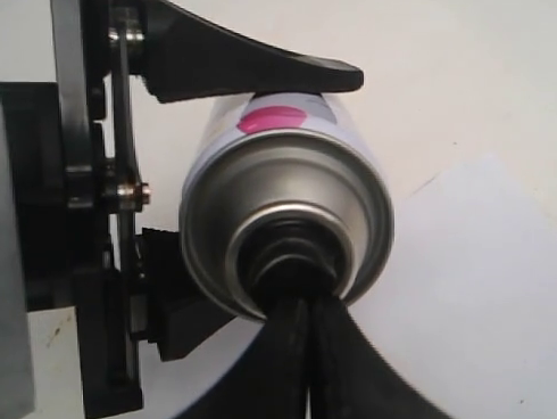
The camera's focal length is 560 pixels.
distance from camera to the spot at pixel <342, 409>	7.3 cm
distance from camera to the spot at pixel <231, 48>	17.0 cm
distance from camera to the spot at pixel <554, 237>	24.7 cm
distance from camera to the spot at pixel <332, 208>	14.4 cm
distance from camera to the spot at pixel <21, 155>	15.3 cm
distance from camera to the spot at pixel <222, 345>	28.8 cm
